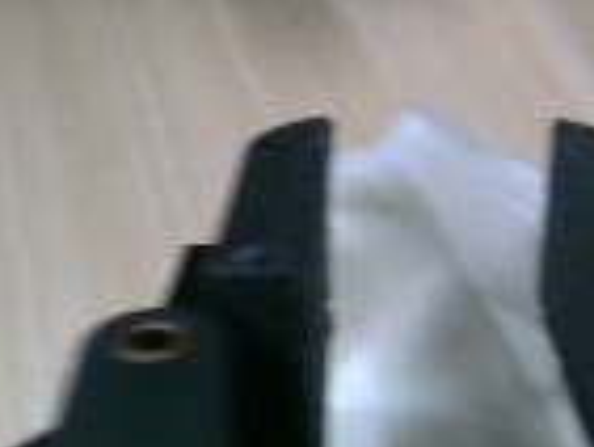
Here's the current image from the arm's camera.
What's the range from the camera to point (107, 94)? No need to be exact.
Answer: Depth: 8 inches.
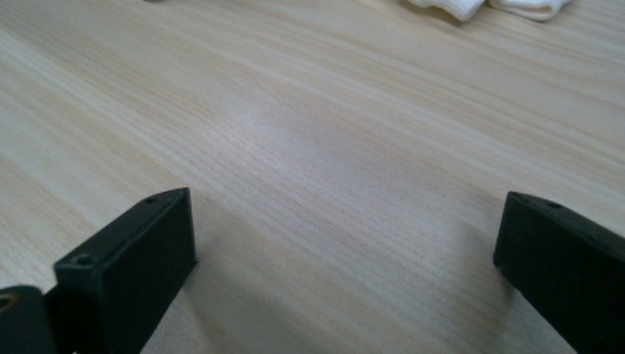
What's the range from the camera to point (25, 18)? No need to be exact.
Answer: Depth: 6 inches.
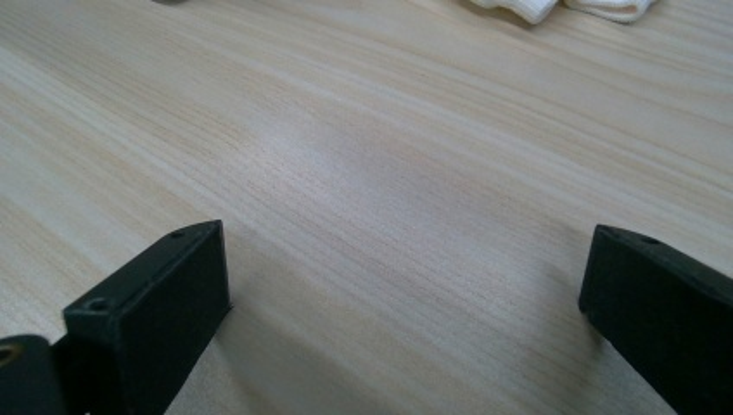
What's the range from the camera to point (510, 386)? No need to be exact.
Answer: Depth: 4 inches.
